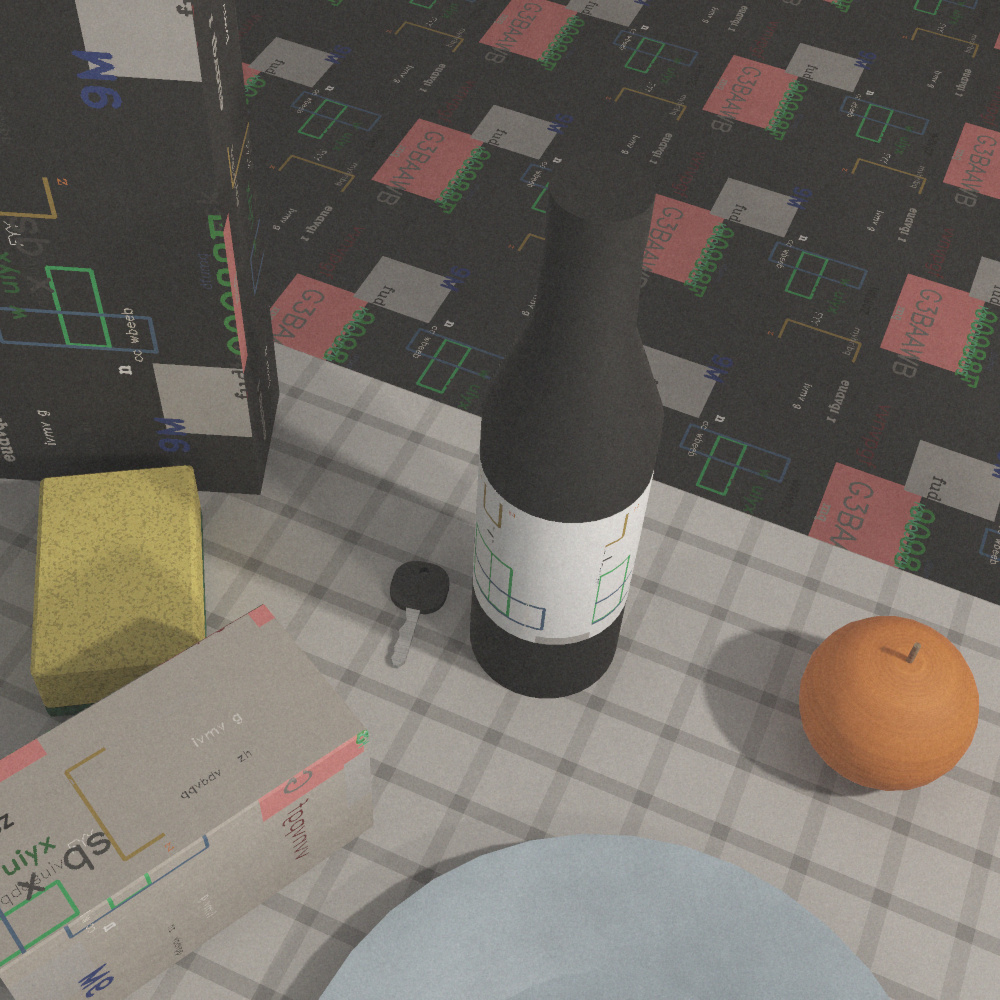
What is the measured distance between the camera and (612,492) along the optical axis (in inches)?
17.99

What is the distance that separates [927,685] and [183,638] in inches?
10.66

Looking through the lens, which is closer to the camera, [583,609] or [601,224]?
[601,224]

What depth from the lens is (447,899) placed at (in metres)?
0.490

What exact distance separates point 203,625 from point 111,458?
9.1cm

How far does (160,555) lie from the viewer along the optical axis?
55.0 cm

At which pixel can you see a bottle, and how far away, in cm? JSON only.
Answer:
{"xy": [568, 443], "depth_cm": 44.0}

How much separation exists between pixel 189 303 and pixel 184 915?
21.7 cm

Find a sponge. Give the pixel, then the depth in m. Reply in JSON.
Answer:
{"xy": [114, 581], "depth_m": 0.541}

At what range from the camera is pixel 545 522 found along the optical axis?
1.531 feet

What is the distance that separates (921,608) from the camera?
1.939 feet

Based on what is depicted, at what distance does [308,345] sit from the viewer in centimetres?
149.8

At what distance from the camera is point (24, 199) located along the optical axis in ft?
1.592

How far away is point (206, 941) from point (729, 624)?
0.239 metres

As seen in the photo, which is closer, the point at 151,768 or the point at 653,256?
the point at 151,768

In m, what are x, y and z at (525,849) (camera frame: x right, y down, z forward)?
(0.009, 0.124, 0.502)

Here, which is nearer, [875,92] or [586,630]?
[586,630]

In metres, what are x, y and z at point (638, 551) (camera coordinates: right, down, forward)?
(0.059, 0.022, 0.602)

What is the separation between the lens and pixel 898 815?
1.747 ft
